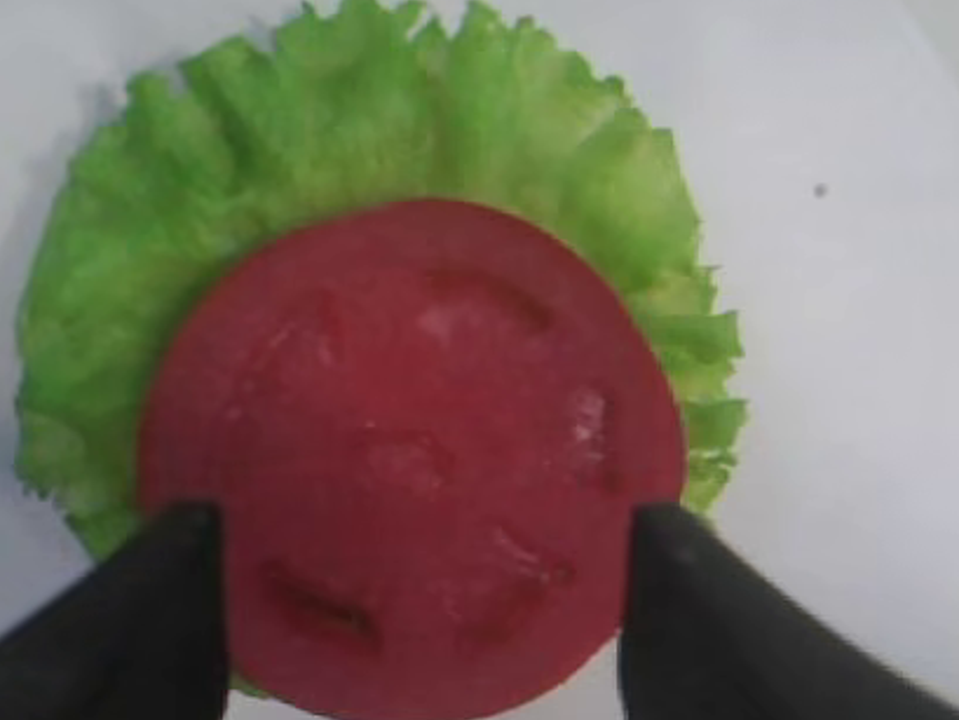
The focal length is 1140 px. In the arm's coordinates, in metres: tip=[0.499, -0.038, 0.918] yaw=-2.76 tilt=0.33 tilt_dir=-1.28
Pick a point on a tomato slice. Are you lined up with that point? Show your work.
Tomato slice: at (409, 456)
Where the gripper would land: (416, 503)
Error right in the image ≈ -0.001 m
Error up in the image ≈ 0.008 m
Image right, in the arm's axes = (cos(yaw), sin(yaw)) = (cos(-2.76), sin(-2.76)) = (-0.928, -0.372)
Image up, in the arm's axes = (-sin(yaw), cos(yaw)) = (0.372, -0.928)
Move = error right × image right + error up × image up = -0.001 × (-0.928, -0.372) + 0.008 × (0.372, -0.928) = (0.004, -0.007) m
New position = tip + move = (0.499, -0.038) + (0.004, -0.007) = (0.503, -0.045) m
Distance to move = √(0.004² + (-0.007)²) = 0.008 m
Lined up (within 0.02 m)? 0.008 < 0.02, so yes
